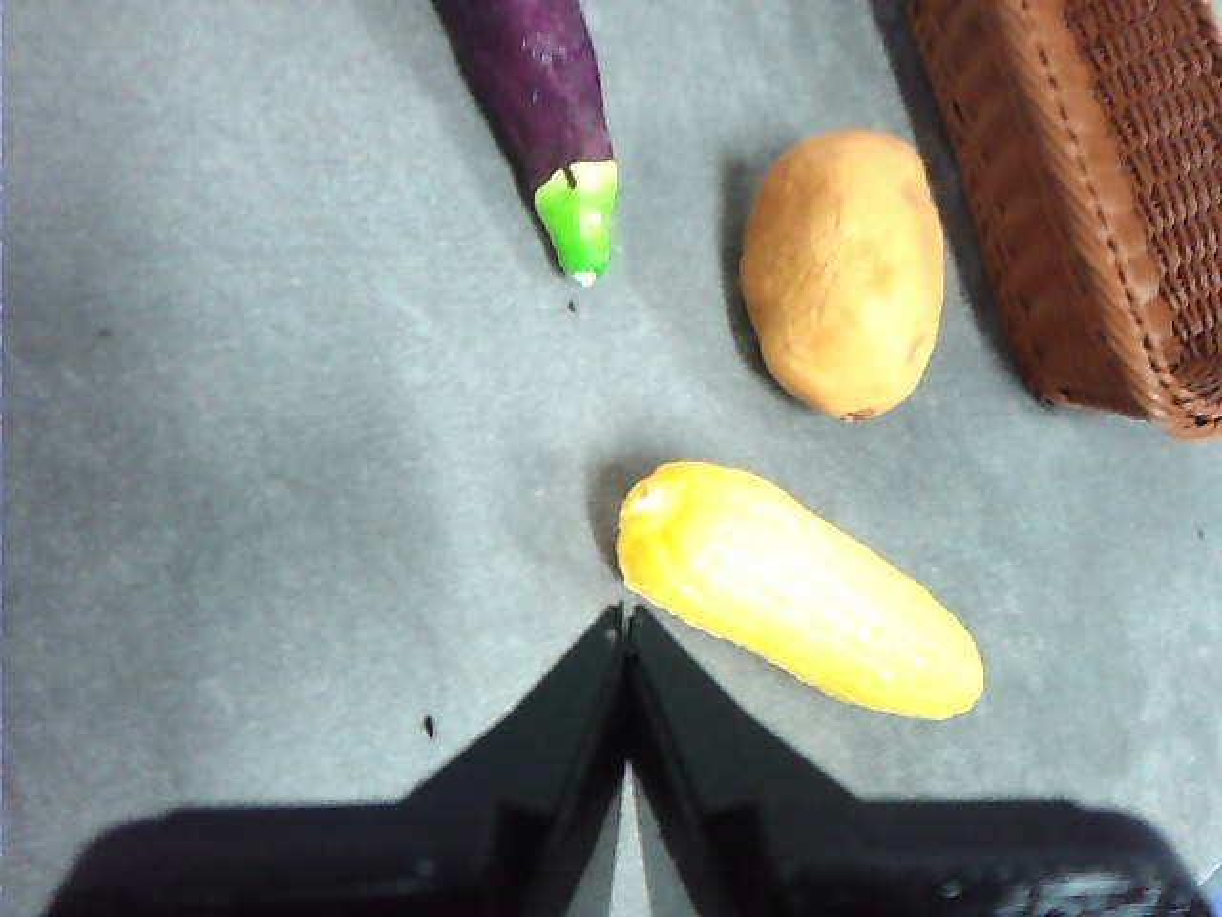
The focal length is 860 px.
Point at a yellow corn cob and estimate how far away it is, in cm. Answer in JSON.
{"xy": [715, 545], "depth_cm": 21.5}
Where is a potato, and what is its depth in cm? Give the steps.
Position in the image: (842, 277)
Endpoints: (842, 130), (842, 417)
Span in the image = 417 - 130 = 287 px
True span: about 8.9 cm
Distance from the camera = focal length * true span / span in the image = 860 * 8.9 / 287 = 26.7 cm
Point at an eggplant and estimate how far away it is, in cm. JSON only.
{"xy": [524, 52], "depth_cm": 23.6}
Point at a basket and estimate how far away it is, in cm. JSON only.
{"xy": [1054, 109], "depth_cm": 33.0}
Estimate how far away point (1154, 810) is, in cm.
34.8
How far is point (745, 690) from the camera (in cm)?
25.6
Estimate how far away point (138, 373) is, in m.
0.188
